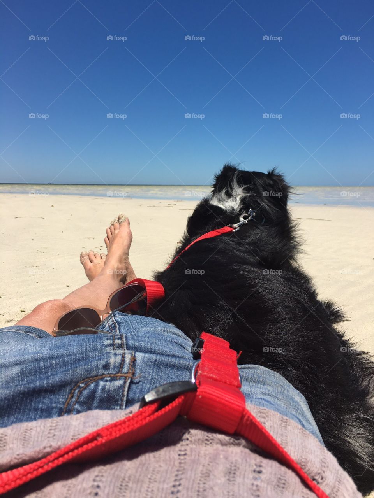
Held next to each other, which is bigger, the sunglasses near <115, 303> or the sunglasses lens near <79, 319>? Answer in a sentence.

The sunglasses are the bigger object.

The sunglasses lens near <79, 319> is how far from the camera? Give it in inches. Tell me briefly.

22.1 inches, roughly.

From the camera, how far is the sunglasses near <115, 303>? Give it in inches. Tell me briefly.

Estimated at 21.4 inches.

